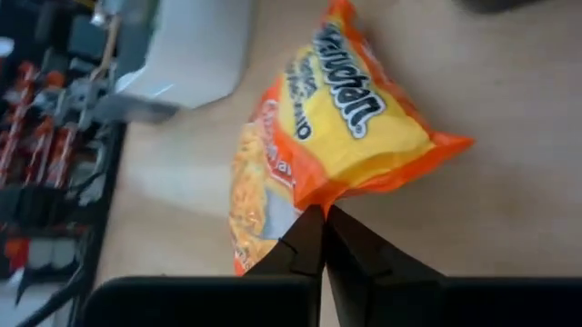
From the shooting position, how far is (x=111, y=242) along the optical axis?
0.56 m

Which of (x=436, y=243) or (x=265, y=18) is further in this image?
(x=265, y=18)

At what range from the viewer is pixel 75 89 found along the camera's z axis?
191.5cm

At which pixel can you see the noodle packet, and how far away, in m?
(336,136), 0.117 m

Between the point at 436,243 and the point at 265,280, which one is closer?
the point at 265,280

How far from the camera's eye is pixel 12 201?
1.679 feet

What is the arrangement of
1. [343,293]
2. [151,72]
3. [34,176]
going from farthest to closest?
[34,176] > [151,72] > [343,293]

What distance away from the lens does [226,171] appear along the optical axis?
0.27 m

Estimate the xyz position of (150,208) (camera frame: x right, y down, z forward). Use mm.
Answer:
(-204, 62, 420)

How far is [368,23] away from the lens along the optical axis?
0.581 feet

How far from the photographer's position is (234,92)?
29.1 centimetres

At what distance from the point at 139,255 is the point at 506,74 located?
46.0cm

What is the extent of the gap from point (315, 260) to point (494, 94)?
0.11 m

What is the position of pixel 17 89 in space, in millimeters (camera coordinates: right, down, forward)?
(-1659, -461, 1759)

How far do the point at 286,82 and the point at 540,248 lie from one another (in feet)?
0.41

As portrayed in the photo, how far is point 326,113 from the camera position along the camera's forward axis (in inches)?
4.94

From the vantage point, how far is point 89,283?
585 mm

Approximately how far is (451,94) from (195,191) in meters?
0.26
